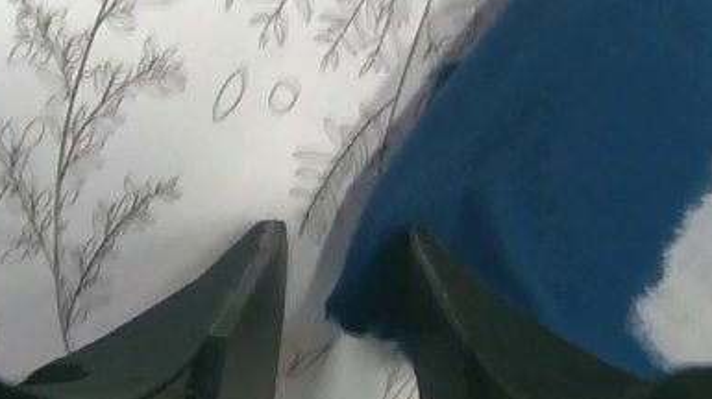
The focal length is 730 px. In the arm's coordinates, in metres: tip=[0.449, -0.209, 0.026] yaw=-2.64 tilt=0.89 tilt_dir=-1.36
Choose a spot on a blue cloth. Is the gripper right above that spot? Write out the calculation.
Blue cloth: at (559, 159)
Where the gripper would land: (326, 234)
Offset right in the picture ≈ 0.051 m
Offset up in the picture ≈ 0.016 m
Picture right, in the arm's axes = (cos(yaw), sin(yaw)) = (cos(-2.64), sin(-2.64)) = (-0.877, -0.481)
Picture up, in the arm's axes = (-sin(yaw), cos(yaw)) = (0.481, -0.877)
Move = offset right × picture right + offset up × picture up = 0.051 × (-0.877, -0.481) + 0.016 × (0.481, -0.877) = (-0.037, -0.039) m
Goal = tip + move = (0.449, -0.209) + (-0.037, -0.039) = (0.412, -0.248) m
Distance to move = √((-0.037)² + (-0.039)²) = 0.054 m
Lined up (within 0.02 m)? 0.054 ≥ 0.02, so no
